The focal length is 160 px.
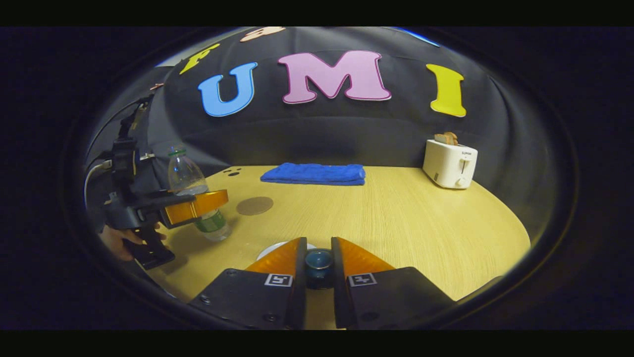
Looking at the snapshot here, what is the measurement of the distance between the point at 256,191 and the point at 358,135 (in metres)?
0.433

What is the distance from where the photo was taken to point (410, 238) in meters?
0.246

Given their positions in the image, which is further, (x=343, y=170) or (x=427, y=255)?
(x=343, y=170)

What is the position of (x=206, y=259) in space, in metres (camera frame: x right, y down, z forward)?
(-0.195, 0.134, 0.228)

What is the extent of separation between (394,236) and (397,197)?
0.175m

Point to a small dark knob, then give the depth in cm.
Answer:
(318,263), 11.1 cm

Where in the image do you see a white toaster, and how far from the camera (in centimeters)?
(449, 162), 34.5 centimeters

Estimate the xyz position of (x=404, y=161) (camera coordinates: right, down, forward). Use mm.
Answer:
(380, -156, 592)

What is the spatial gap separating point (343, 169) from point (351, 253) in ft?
1.625

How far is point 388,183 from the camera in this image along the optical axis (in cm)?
47.9

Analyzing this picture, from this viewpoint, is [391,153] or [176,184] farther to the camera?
[391,153]

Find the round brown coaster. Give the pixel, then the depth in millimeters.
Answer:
(254, 205), 421 millimeters

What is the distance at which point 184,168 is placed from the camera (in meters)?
0.194

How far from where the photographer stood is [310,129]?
23.16 inches

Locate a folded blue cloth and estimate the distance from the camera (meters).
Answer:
[314, 173], 0.565 meters

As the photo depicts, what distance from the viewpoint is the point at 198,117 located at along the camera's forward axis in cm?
61.4

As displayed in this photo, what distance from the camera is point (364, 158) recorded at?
2.055ft

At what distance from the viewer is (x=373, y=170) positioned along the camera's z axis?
0.605 meters

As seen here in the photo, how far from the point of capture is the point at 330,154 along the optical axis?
2.124 ft

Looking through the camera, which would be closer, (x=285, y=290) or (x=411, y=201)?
(x=285, y=290)

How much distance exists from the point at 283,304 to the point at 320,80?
2.107 ft
